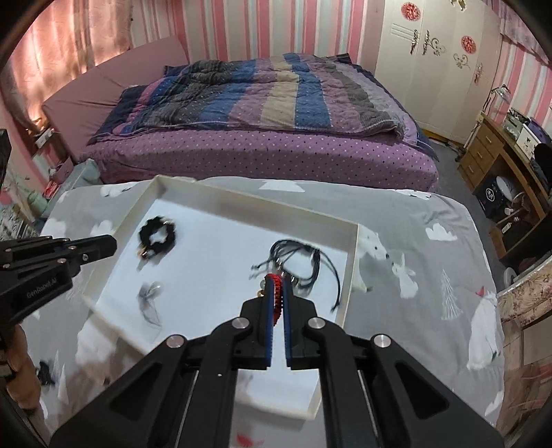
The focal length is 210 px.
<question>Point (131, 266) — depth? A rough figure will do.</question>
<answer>26 cm</answer>
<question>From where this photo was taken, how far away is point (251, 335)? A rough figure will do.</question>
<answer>7 cm</answer>
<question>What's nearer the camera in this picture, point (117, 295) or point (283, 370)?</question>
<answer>point (283, 370)</answer>
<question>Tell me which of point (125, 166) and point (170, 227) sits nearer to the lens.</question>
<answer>point (170, 227)</answer>
